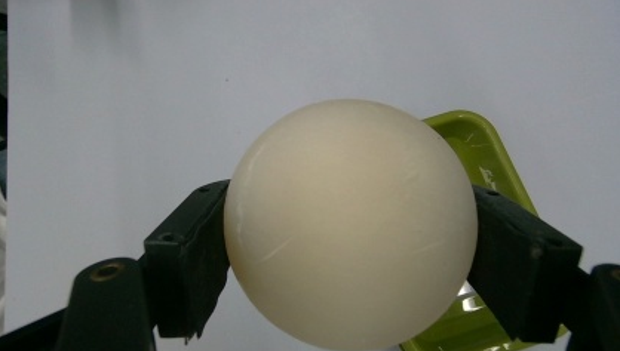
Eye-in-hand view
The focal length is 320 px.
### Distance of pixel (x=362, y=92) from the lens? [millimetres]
237

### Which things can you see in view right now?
I can see a cream ball, a green tray, a white surface and my black gripper jaws.

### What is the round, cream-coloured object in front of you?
It is a smooth ball held between your gripper's jaws.

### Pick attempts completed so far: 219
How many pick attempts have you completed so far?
219 pick attempts

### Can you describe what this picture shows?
My black gripper is holding a cream ball above a white surface, with a green tray partly hidden behind it.

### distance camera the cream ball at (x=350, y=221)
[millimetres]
75

